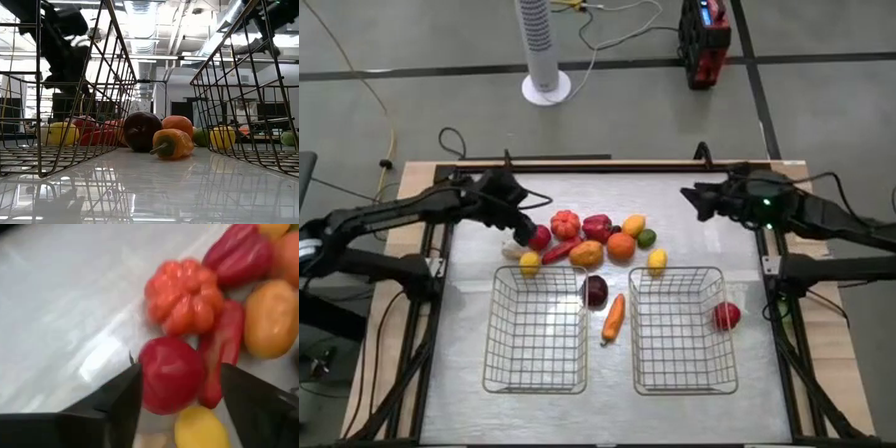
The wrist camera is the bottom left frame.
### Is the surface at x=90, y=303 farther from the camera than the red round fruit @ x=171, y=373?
Yes

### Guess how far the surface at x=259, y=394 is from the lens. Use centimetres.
Approximately 6.7 cm

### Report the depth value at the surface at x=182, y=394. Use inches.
Approximately 6.3 in

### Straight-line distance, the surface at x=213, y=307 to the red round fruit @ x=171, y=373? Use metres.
Approximately 0.082 m

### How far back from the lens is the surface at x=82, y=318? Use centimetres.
Approximately 21.6 cm

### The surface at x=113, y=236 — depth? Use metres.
Approximately 0.239 m

